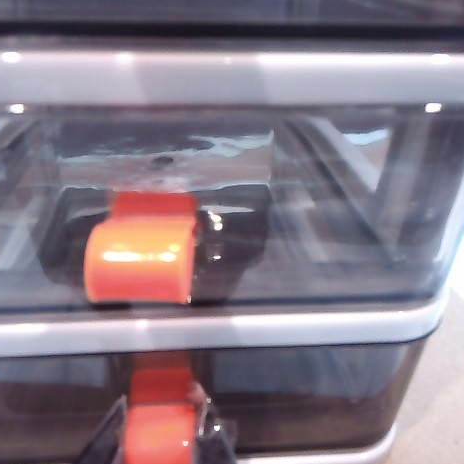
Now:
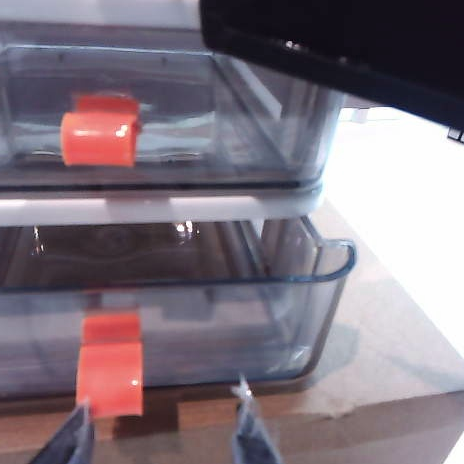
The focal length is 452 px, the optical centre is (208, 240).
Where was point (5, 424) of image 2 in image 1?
out of view
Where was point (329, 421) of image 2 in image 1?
out of view
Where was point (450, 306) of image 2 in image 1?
out of view
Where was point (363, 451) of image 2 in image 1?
out of view
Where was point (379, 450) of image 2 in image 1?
out of view
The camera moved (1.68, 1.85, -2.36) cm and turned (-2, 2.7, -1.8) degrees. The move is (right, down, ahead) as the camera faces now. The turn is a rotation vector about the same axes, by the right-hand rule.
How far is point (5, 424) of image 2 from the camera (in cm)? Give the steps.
Same point in image 1: out of view, so can't triangulate
Estimated depth ≈ 12.7 cm
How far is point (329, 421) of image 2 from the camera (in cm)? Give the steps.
Same point in image 1: out of view, so can't triangulate
Estimated depth ≈ 14.1 cm
